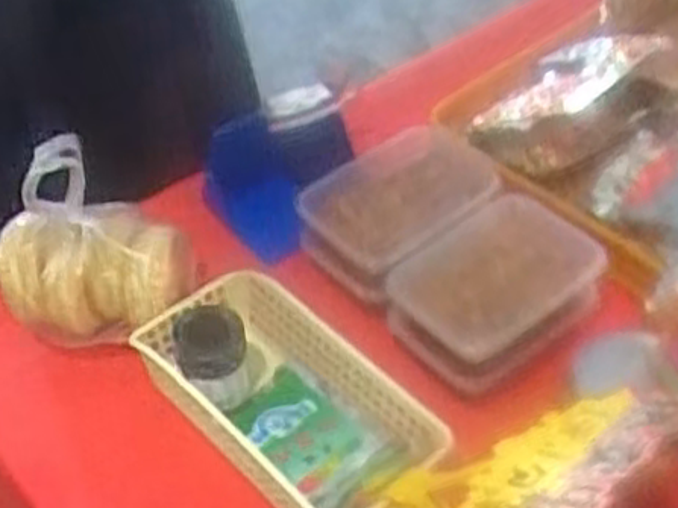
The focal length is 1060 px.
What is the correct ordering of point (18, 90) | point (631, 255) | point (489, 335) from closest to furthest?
1. point (489, 335)
2. point (631, 255)
3. point (18, 90)

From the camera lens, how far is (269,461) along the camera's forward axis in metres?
0.82

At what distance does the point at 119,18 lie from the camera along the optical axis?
83.5 cm

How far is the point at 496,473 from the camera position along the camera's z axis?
61.5 cm

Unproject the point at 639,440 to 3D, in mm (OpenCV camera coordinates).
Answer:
(163, 102, 578)

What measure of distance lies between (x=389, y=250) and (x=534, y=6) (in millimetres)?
420

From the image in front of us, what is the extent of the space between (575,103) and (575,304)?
0.784ft

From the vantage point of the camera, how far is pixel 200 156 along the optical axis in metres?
1.06

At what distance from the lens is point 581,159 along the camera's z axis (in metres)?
1.01

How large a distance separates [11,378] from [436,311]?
398 mm

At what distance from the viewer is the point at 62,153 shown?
2.693 feet

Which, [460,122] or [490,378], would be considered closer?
[490,378]

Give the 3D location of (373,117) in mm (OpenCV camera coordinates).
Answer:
(35, -138, 1079)

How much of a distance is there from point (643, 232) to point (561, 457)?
39.9 centimetres

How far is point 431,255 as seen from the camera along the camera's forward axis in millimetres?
915

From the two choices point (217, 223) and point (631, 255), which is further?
point (217, 223)

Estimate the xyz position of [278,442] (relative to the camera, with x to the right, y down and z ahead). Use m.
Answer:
(-0.049, 0.152, 0.849)

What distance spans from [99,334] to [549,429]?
0.45 m

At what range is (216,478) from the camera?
32.82 inches

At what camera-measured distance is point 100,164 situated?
1.14 m

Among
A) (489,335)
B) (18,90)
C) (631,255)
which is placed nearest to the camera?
(489,335)

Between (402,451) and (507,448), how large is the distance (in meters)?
0.17
